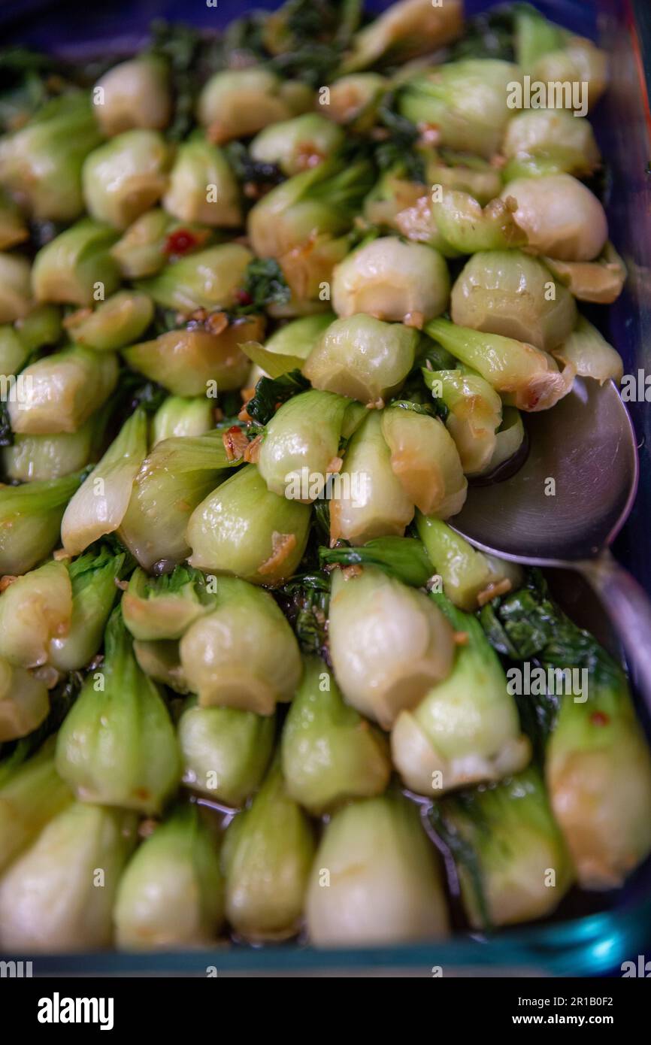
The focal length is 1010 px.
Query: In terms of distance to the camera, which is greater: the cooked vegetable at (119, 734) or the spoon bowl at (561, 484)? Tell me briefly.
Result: The spoon bowl, by depth.
